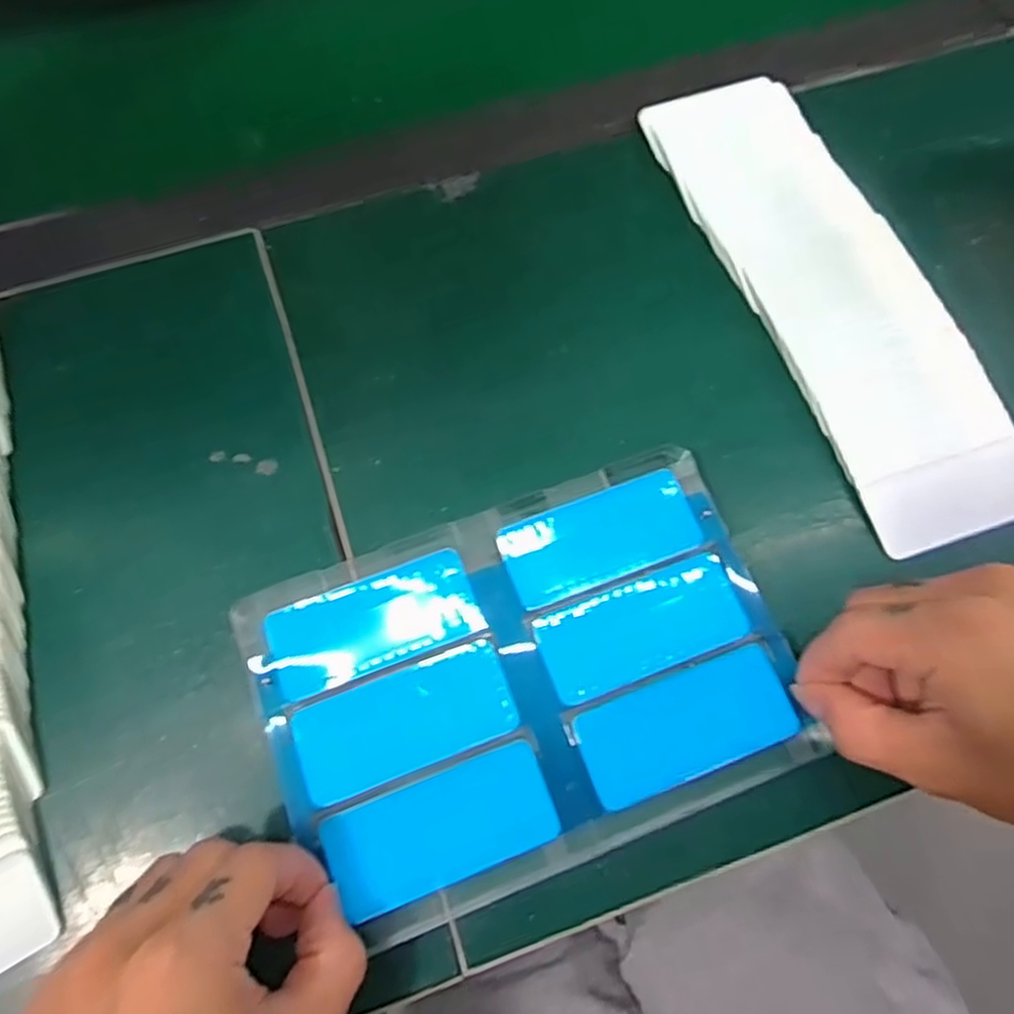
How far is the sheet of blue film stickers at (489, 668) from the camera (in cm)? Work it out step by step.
Opposite edges: (280, 797), (758, 585)
Actual size ~ 20.5 cm
Size in the image = sqrt((758 - 280)**2 + (797 - 585)**2) = 523 px
Focal length ~ 730 px
Distance = focal length * actual size / size in the image = 730 * 20.5 / 523 = 28.6 cm
